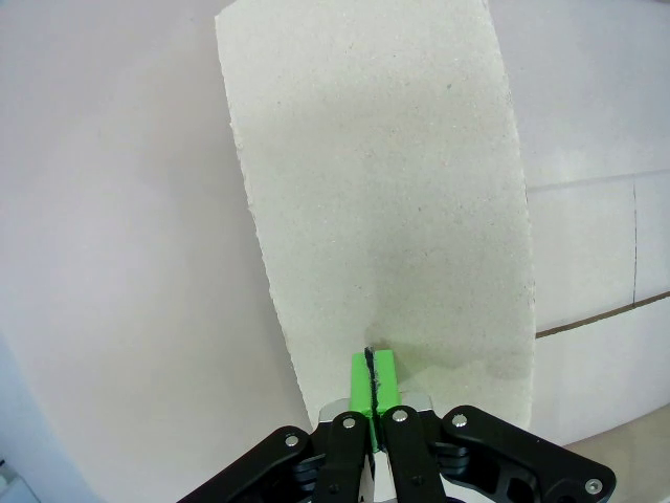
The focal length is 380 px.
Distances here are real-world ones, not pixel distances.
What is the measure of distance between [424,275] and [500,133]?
0.056 meters

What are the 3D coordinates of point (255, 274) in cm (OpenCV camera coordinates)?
(-4.9, 1.2, 24.0)

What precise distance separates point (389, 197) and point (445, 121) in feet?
0.107

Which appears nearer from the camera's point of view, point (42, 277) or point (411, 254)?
point (411, 254)

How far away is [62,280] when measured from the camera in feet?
0.881

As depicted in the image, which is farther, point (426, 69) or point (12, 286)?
point (12, 286)

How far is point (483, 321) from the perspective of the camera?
129 millimetres

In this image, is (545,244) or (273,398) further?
(273,398)

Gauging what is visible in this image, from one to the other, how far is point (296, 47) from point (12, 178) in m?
0.304

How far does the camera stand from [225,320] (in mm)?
253

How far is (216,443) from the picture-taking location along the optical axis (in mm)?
291

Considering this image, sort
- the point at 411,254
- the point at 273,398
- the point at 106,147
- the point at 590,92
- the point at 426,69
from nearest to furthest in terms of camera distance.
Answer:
the point at 426,69, the point at 411,254, the point at 590,92, the point at 106,147, the point at 273,398

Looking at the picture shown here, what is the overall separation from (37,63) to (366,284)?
32.1 cm

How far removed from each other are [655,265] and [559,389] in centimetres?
11.6

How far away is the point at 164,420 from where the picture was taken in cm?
29.3

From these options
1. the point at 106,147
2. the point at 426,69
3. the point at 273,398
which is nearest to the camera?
the point at 426,69

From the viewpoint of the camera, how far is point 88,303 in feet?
0.885

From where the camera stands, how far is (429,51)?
108mm

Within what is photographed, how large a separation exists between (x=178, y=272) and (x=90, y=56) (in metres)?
0.178

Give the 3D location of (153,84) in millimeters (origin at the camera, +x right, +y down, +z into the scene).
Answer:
(-118, -112, 213)

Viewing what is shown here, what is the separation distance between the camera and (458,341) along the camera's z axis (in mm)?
134

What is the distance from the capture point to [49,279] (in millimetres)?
271

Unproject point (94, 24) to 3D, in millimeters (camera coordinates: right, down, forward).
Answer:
(-177, -171, 204)
